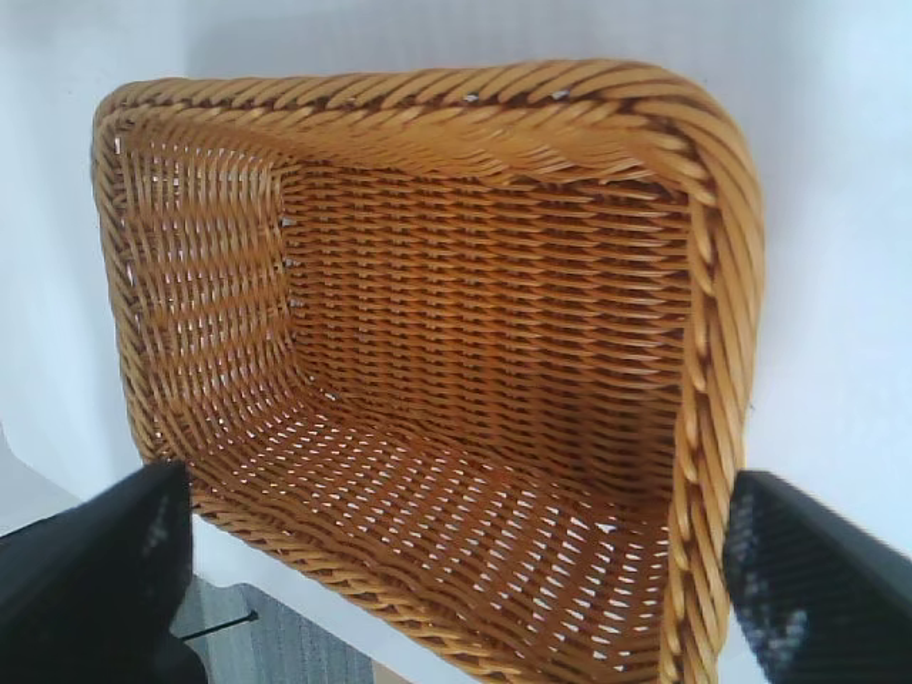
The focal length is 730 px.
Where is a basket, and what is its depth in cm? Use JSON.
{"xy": [435, 312], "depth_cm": 31.6}
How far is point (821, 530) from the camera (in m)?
0.097
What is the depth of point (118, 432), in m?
0.531
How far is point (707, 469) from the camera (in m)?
0.170
